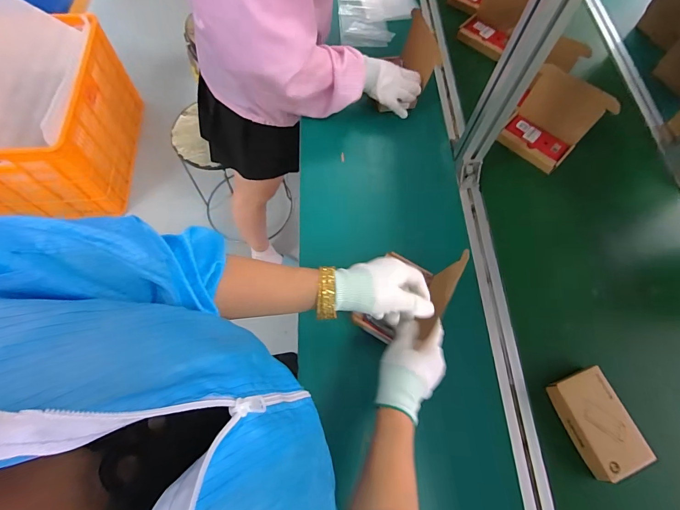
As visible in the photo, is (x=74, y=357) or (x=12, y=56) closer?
(x=74, y=357)

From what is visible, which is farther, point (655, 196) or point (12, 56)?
point (12, 56)

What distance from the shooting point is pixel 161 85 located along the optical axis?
6.791 feet

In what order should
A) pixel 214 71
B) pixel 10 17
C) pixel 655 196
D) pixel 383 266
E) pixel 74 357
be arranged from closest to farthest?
pixel 74 357 → pixel 383 266 → pixel 214 71 → pixel 655 196 → pixel 10 17

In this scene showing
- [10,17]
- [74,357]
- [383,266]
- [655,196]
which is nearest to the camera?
[74,357]

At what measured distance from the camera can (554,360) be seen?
84.1cm

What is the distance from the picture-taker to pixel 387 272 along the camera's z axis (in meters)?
0.411

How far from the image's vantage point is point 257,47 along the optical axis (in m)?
0.546

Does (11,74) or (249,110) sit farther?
(11,74)

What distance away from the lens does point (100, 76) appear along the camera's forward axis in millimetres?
1508

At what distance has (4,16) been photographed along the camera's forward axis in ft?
4.409

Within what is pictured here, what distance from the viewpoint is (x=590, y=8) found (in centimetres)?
93.2

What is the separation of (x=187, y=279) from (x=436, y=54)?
66.0cm

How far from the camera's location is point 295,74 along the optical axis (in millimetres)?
586

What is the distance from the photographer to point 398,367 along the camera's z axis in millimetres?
432

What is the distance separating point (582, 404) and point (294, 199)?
1.281 meters

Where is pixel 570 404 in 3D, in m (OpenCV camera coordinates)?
(0.337, 0.219, 0.523)

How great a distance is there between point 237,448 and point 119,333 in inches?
3.68

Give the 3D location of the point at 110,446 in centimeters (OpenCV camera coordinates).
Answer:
(-10.7, 8.9, 16.6)

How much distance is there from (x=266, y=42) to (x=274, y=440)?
545 mm

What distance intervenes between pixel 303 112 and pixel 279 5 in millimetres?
199

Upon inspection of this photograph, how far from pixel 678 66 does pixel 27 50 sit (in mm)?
2131

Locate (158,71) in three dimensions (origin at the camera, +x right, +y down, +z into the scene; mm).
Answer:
(-1044, -1054, 2054)
